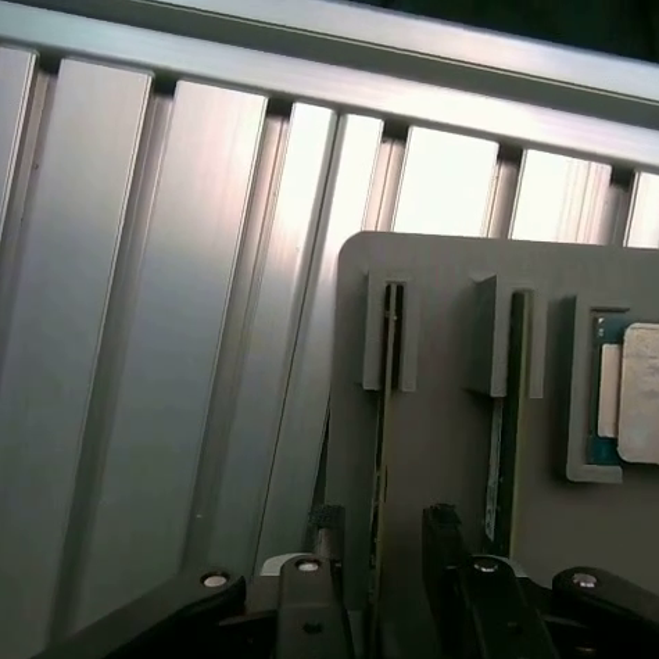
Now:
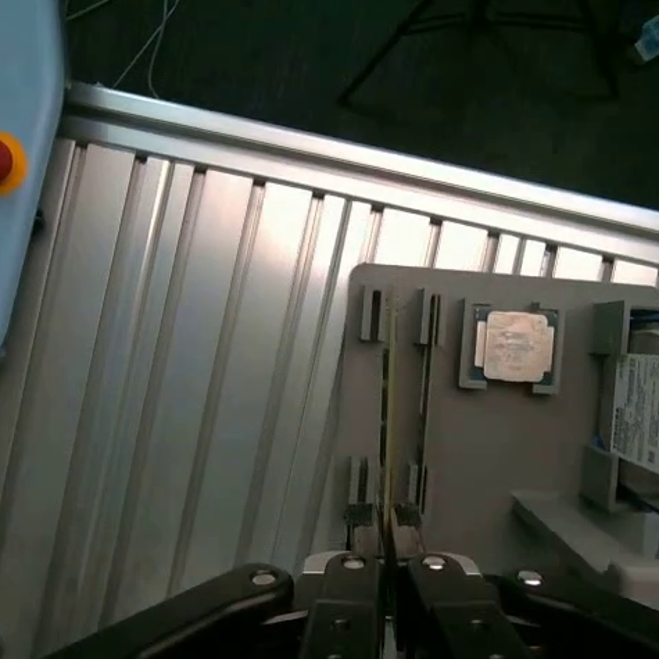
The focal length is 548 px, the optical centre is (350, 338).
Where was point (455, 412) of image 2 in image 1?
[556, 525]
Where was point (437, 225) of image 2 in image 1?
[513, 157]
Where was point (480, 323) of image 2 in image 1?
[608, 349]
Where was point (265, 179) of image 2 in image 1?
[177, 76]
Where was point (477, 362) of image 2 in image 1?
[604, 428]
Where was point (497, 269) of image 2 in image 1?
[631, 240]
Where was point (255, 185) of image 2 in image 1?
[159, 88]
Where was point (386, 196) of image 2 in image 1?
[411, 103]
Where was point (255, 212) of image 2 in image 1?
[158, 139]
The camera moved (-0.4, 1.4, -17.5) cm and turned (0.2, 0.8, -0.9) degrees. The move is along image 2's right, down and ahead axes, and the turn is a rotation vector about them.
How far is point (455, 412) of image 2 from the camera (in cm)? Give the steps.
In image 1: (556, 525)
Lens distortion: small
With the camera's turn undone = (556, 525) rotated by (-0.2, -0.8, 0.9) degrees = (545, 529)
Parallax in y = 529 - 412 = 117 px
Pixels from centre = 529 - 338 = 191 px
Depth = (focal length · move down - pixels from centre · move ahead) / parallax = (548 · 1.4 - 191 · (-17.5)) / 117 = (767.2 - (-3342.5)) / 117 = 4109.7 / 117 = 35.1 cm
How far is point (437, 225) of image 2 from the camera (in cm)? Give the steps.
In image 1: (513, 157)
Lens distortion: small
With the camera's turn undone = (513, 157) rotated by (-0.2, -0.8, 0.9) degrees = (507, 162)
Parallax in x = 507 - 437 = 70 px
Pixels from centre = 507 - 350 = 157 px
Depth = (focal length · move right - pixels from centre · move ahead) / parallax = (548 · (-0.4) - 157 · (-17.5)) / 70 = (-219.2 - (-2747.5)) / 70 = 2528.3 / 70 = 36.1 cm
